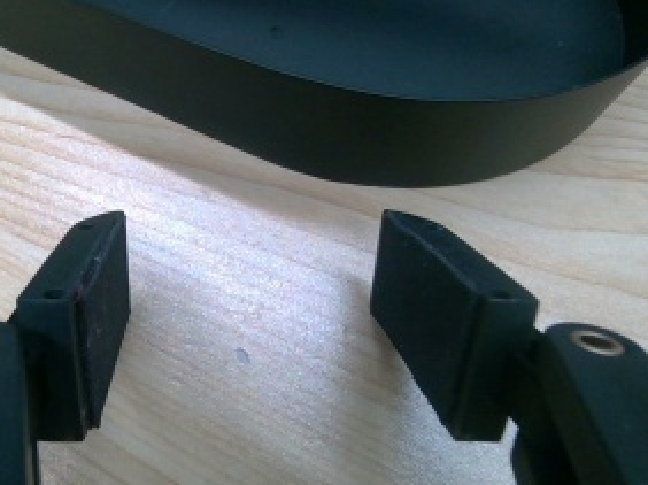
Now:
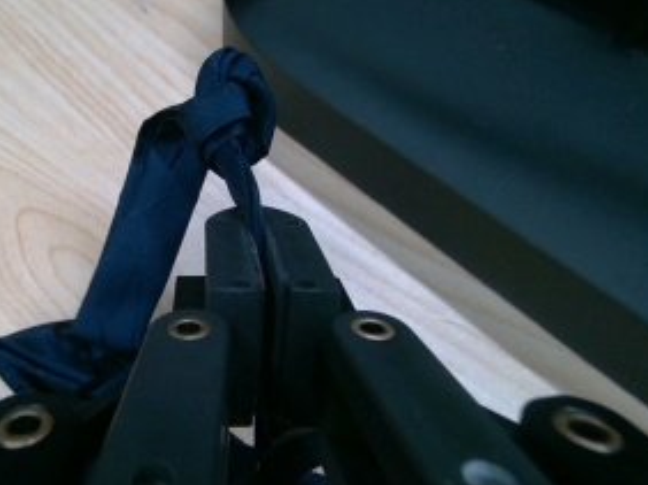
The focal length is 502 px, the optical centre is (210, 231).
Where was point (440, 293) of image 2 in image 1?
[53, 111]
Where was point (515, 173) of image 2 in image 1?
out of view
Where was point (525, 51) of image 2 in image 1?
out of view
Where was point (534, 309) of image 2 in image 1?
[141, 94]
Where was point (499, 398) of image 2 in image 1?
[112, 196]
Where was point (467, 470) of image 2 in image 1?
on the gripper
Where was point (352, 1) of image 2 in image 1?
out of view
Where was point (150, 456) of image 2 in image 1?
on the gripper
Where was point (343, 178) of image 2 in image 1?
out of view
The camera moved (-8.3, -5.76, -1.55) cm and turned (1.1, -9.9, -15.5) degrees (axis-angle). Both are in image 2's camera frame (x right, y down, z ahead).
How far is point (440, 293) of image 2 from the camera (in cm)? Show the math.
In image 1: (53, 111)
Lens distortion: small
Corrected for the turn = (53, 111) rotated by (-1.1, 9.9, 15.5) degrees = (178, 100)
Parallax in x = 178 − 440 = -262 px
Pixels from centre = 178 − 210 = -32 px
Depth = (focal length × move right − pixels from centre × move ahead) / parallax = (502 × (-8.3) − (-32) × (-1.55)) / (-262) = (-4166.6 − 49.6) / (-262) = -4216.2 / (-262) = 16.1 cm
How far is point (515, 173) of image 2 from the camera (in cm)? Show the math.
In image 1: out of view, so can't triangulate
Depth by eye ≈ 18.0 cm
